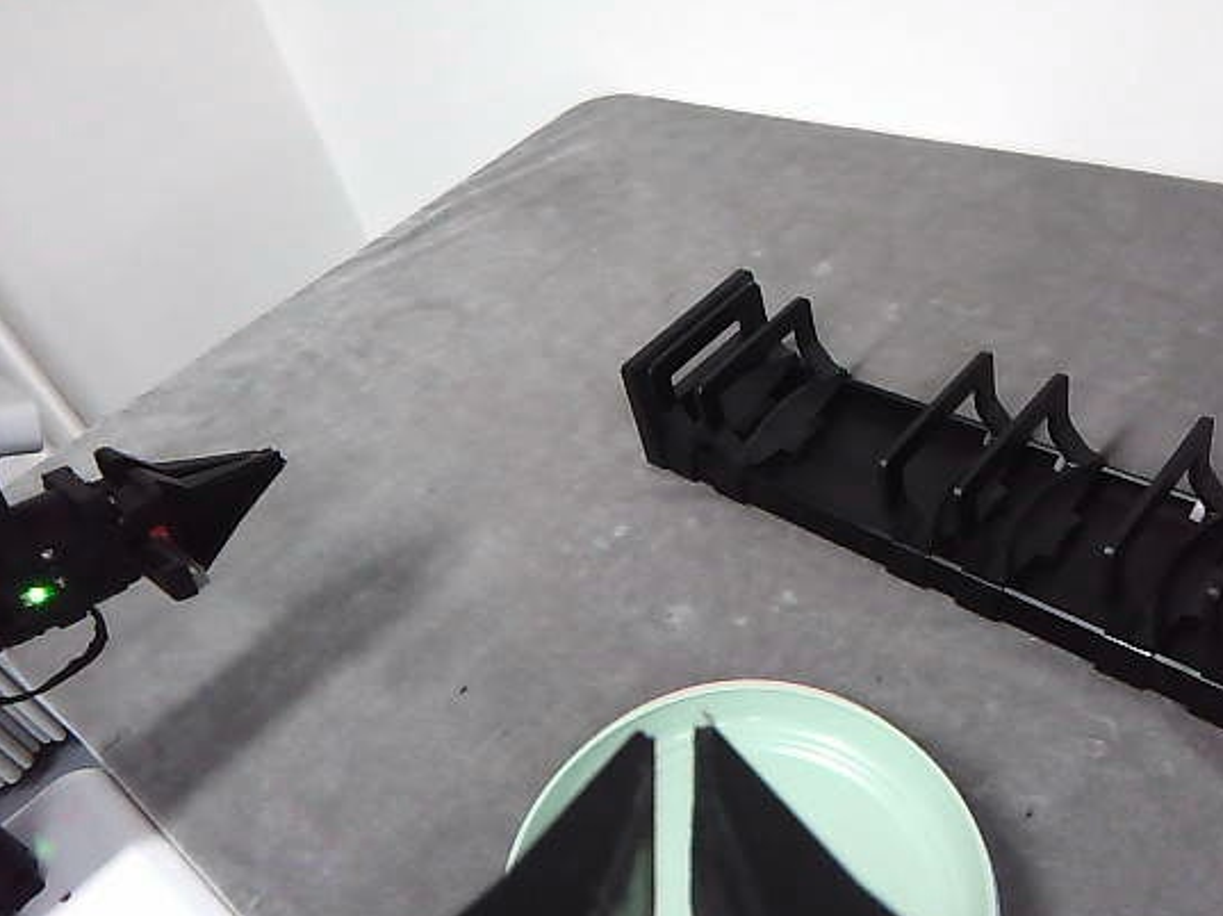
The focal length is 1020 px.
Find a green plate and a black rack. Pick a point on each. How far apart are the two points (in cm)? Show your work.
Green plate: pixel (862, 784), depth ≈ 47.3 cm
Black rack: pixel (1221, 607), depth ≈ 43.9 cm
Gap in the image plane ≈ 16.9 cm
Depth gap = 47.3 - 43.9 = 3.4 cm
Straight-line distance = √(gap in the image plane² + depth gap²) = √(16.9² + 3.4²) = 17.2 cm
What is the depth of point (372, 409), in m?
0.789
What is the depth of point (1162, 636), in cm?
48.0
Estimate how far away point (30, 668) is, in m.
0.662
